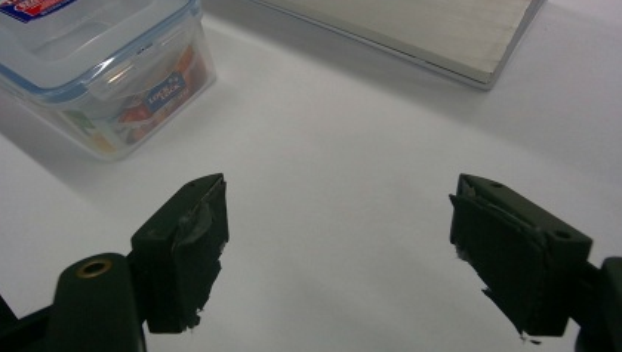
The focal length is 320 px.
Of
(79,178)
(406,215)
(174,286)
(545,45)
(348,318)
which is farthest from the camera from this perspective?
(545,45)

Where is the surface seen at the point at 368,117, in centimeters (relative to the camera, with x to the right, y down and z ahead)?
(4.3, -4.4, 24.0)

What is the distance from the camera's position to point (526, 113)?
0.233m

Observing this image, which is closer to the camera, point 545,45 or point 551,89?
point 551,89

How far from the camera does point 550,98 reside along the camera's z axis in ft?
0.785

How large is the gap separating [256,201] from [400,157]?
101 millimetres

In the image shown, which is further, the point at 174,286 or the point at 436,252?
the point at 436,252

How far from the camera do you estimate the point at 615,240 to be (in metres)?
0.180

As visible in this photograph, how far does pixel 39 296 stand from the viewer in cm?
18.3

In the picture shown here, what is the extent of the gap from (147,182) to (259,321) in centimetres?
12.4

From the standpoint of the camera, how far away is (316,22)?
11.98 inches

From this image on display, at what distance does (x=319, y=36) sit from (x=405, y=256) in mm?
215

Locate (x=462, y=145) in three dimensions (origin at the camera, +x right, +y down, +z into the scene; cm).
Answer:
(10.5, -2.1, 22.1)

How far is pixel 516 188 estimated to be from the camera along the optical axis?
0.201 m

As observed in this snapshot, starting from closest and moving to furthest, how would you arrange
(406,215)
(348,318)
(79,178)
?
1. (348,318)
2. (406,215)
3. (79,178)

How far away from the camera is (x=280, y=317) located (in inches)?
6.65

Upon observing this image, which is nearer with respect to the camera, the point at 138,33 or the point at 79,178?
the point at 138,33

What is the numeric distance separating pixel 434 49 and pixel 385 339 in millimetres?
216

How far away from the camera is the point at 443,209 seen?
0.197 m

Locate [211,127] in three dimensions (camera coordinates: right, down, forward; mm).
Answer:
(-76, -37, 245)

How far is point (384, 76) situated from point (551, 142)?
0.421ft

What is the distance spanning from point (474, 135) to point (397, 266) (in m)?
0.113

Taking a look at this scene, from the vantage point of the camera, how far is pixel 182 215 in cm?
7.5
